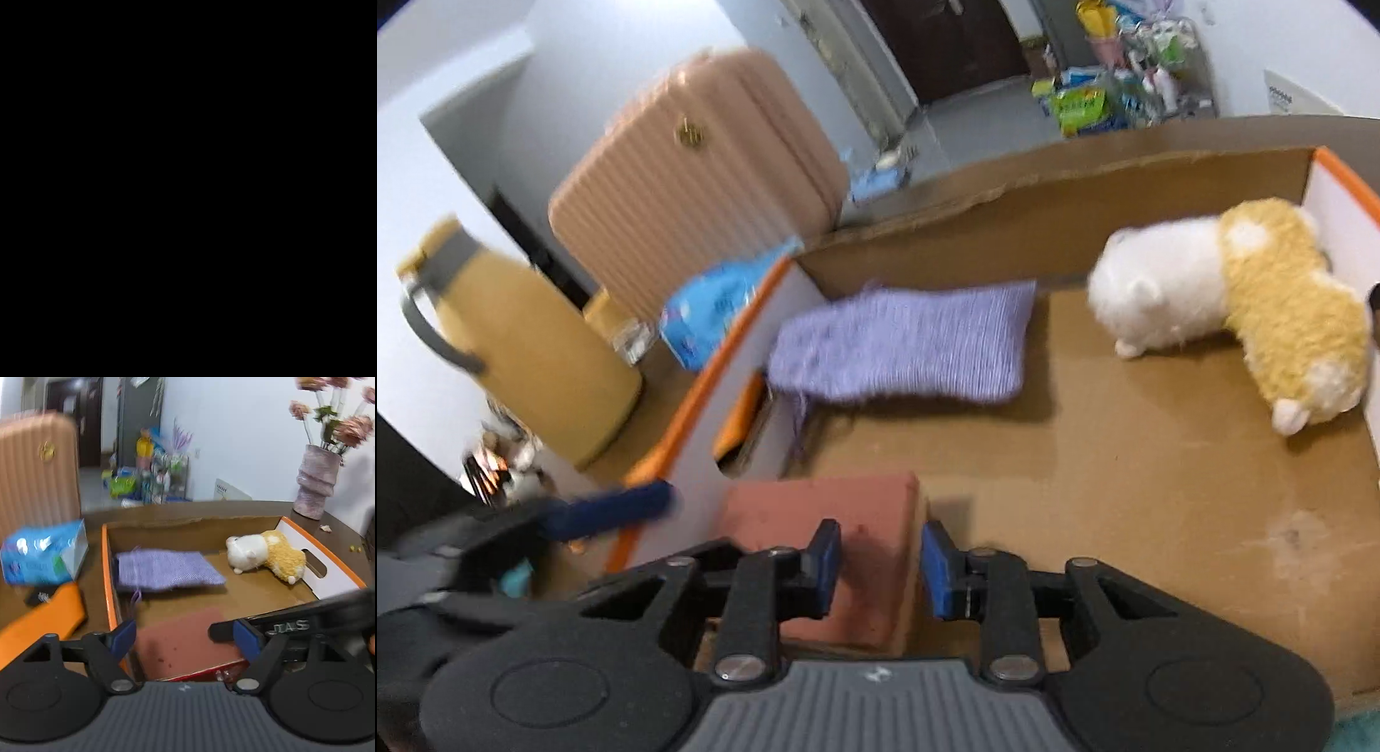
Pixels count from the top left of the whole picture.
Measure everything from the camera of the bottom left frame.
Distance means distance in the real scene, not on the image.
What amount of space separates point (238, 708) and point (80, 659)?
75mm

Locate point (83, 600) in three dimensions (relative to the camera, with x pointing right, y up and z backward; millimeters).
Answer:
(-137, -47, -258)

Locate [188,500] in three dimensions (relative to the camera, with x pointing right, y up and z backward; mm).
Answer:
(5, 617, -2012)

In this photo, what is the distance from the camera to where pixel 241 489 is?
1287 millimetres

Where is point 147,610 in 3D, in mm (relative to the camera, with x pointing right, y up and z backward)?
(-49, -56, -256)

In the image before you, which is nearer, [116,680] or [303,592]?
[116,680]

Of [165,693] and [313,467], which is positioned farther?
[313,467]

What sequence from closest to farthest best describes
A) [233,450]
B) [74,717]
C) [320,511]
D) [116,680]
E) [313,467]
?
1. [74,717]
2. [116,680]
3. [313,467]
4. [320,511]
5. [233,450]

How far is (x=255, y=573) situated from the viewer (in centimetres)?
33.6

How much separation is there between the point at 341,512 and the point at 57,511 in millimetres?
919

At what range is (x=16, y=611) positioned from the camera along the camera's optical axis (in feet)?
0.726

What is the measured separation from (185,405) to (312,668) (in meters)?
2.313

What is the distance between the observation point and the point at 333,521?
0.647m

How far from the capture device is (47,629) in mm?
207

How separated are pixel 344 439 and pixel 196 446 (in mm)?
1558

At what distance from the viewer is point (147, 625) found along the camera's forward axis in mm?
237

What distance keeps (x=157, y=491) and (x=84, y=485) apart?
1693 mm

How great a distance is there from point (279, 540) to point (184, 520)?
0.512ft

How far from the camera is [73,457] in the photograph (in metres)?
0.296

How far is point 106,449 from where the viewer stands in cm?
371.2

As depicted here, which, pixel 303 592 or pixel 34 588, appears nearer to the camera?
pixel 34 588

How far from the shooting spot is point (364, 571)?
399 millimetres

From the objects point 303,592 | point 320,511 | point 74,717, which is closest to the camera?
point 74,717
